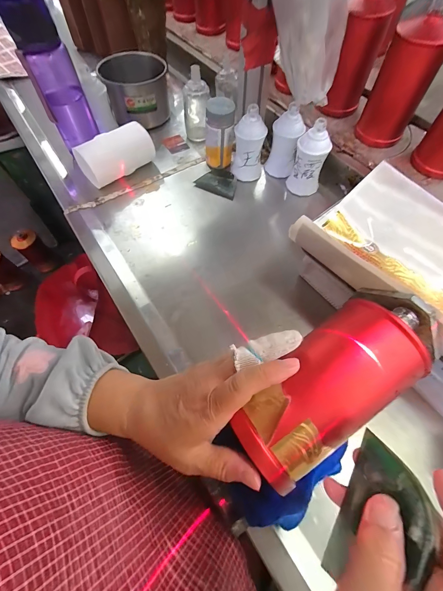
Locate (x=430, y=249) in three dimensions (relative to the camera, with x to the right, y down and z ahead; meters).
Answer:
(0.294, -0.065, 0.375)

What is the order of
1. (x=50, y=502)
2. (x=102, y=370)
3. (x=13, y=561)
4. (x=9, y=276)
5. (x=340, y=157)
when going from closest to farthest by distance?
(x=13, y=561) < (x=50, y=502) < (x=102, y=370) < (x=340, y=157) < (x=9, y=276)

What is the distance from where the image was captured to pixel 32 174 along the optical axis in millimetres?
1319

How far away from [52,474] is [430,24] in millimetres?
715

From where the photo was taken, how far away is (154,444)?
22.2 cm

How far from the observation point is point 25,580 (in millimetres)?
131

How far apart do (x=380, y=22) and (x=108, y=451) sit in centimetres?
72.8

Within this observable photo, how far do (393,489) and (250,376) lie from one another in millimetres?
111

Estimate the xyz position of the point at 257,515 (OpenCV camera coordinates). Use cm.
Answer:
(3.2, 19.8, 24.0)

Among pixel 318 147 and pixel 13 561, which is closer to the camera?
pixel 13 561

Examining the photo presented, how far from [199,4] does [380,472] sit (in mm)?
1083

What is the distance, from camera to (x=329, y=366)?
0.227 meters

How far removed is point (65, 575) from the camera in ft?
0.500

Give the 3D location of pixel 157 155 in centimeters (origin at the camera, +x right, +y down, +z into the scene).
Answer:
(-13.5, -29.6, 56.2)

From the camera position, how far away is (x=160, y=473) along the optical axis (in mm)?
284

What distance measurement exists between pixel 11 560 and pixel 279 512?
197 millimetres

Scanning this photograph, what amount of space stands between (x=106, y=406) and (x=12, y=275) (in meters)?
1.075

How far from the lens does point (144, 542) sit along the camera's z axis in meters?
0.213

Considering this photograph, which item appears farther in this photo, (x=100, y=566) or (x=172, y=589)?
(x=172, y=589)

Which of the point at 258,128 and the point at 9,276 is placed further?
the point at 9,276

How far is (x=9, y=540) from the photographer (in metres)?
0.136

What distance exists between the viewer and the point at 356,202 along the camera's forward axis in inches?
15.89

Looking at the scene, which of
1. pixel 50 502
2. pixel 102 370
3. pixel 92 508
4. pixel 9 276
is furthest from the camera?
pixel 9 276
